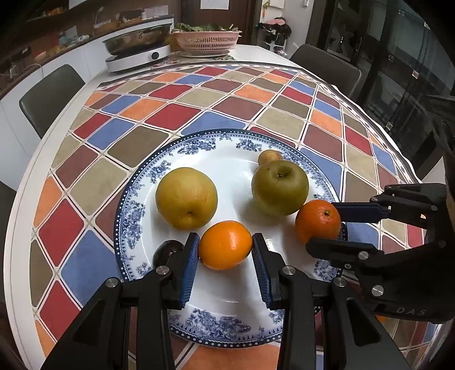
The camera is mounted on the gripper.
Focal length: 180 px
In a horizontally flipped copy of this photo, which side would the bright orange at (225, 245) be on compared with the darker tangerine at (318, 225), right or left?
Right.
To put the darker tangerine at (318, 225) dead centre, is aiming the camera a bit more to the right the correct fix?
Yes.
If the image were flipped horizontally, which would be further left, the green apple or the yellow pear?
The green apple.
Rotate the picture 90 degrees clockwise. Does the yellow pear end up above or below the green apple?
Above.
